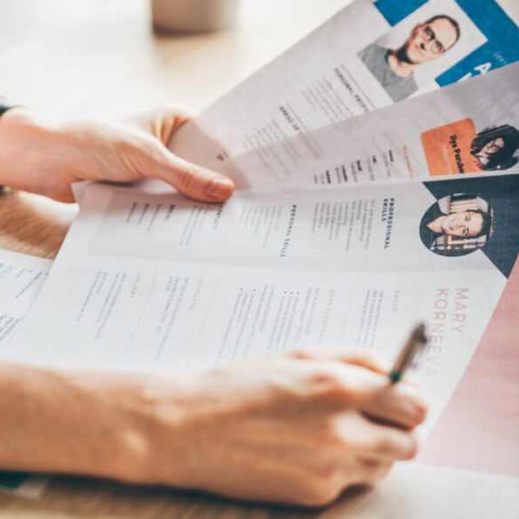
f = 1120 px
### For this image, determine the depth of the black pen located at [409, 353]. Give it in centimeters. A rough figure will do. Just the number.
54

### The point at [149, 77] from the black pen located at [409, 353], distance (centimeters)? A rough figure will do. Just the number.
46

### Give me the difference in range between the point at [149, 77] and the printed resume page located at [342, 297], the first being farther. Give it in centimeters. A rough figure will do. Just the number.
29

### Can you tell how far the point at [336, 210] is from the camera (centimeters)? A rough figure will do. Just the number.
70

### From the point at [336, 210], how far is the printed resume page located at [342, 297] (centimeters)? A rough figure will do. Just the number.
8

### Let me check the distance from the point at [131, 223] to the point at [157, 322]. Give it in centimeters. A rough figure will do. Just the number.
11

